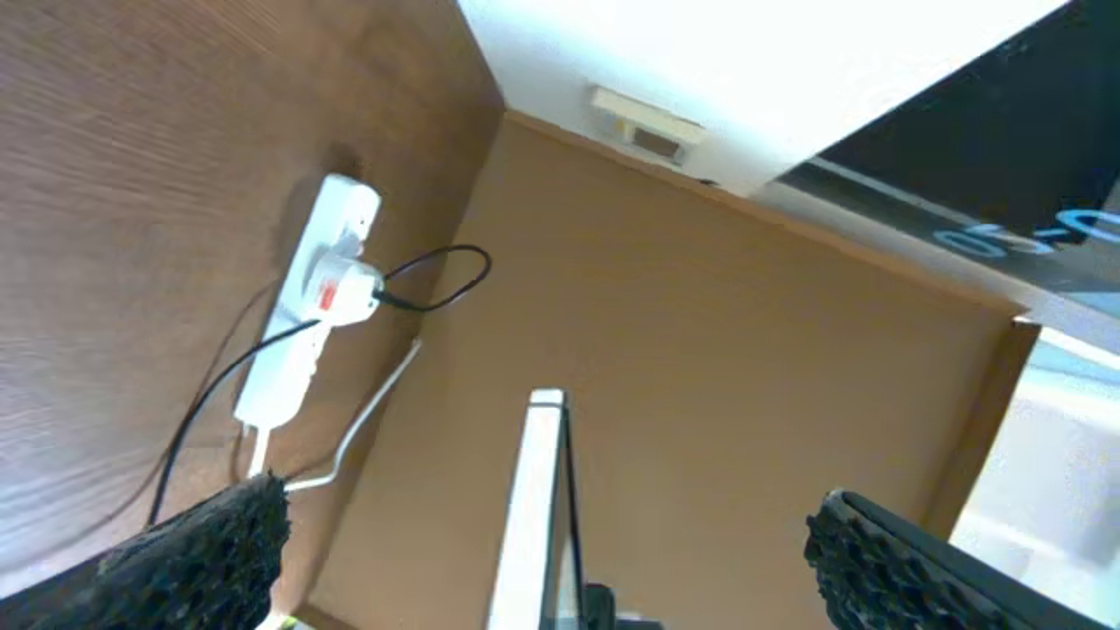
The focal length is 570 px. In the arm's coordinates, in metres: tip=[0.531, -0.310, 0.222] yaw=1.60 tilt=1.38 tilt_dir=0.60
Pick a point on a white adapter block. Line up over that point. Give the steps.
White adapter block: pixel (277, 378)
Spot straight below the gripper: left of the picture
Offset right in the picture ≈ -0.041 m, ignoring height (the point only appears right of the landing spot because of the viewpoint)
Offset up in the picture ≈ -0.339 m
Picture right, in the arm's axes = (cos(yaw), sin(yaw)) = (cos(1.60), sin(1.60)) = (-0.029, 1.000)
Picture up, in the arm's axes = (-sin(yaw), cos(yaw)) = (-1.000, -0.029)
Move = offset right · picture right + offset up · picture up = -0.041 · (-0.029, 1.000) + (-0.339) · (-1.000, -0.029) = (0.340, -0.031) m
New position = tip + move = (0.531, -0.310) + (0.340, -0.031) = (0.871, -0.341) m
Length of the move = √(0.340² + (-0.031)²) = 0.341 m
Already lined up (within 0.02 m)? 0.341 ≥ 0.02, so no
